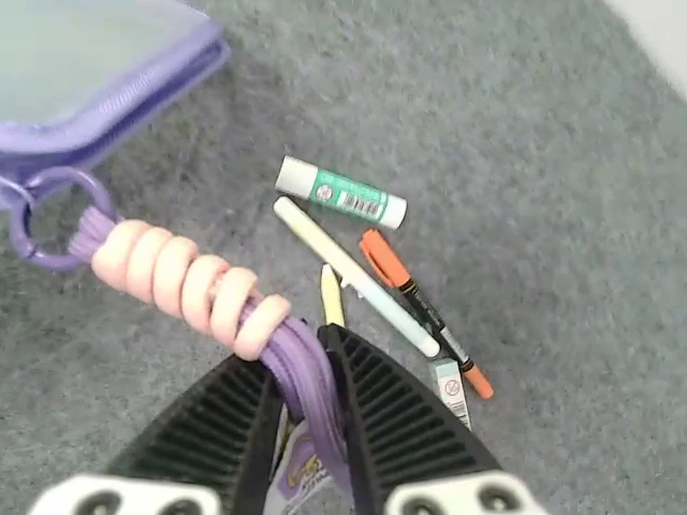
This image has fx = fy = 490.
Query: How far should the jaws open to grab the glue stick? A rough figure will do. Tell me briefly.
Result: 2 cm or so.
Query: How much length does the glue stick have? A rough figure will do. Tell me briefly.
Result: Around 8 cm long.
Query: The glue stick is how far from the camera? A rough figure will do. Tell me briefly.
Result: Around 30 cm.
